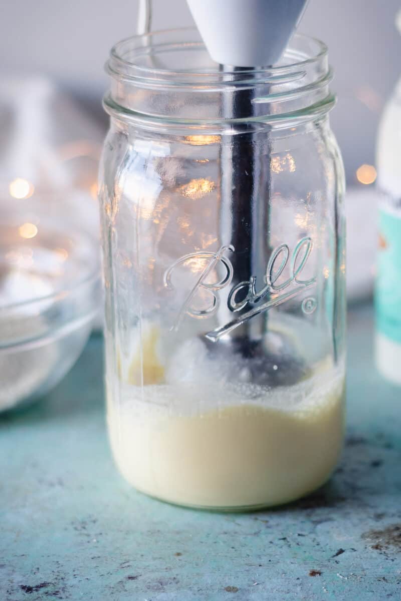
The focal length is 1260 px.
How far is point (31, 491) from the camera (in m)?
0.52
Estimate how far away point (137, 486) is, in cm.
51.2
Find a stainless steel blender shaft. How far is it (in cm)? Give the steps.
Location: (243, 197)
Opposite edges: (235, 67), (250, 339)
Span in the image = √((250 − 235)² + (339 − 67)²) = 272 px
True span ≈ 10.4 cm
Distance from the camera = focal length × true span ÷ span in the image = 1260 × 10.4 ÷ 272 = 48.2 cm
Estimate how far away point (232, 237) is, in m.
0.48
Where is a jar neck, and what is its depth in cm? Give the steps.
Location: (216, 86)
Opposite edges: (111, 80), (329, 91)
Span in the image = √((329 − 111)² + (91 − 80)²) = 218 px
True span ≈ 8.2 cm
Distance from the camera = focal length × true span ÷ span in the image = 1260 × 8.2 ÷ 218 = 47.4 cm
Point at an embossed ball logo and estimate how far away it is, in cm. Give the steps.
Location: (247, 286)
Opposite edges: (168, 288), (314, 277)
Span in the image = √((314 − 168)² + (288 − 277)²) = 146 px
True span ≈ 5.7 cm
Distance from the camera = focal length × true span ÷ span in the image = 1260 × 5.7 ÷ 146 = 49.2 cm
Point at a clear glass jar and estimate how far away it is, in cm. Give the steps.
Location: (223, 274)
Opposite edges: (190, 29), (230, 508)
Span in the image = √((230 − 190)² + (508 − 29)²) = 481 px
True span ≈ 18.8 cm
Distance from the camera = focal length × true span ÷ span in the image = 1260 × 18.8 ÷ 481 = 49.2 cm
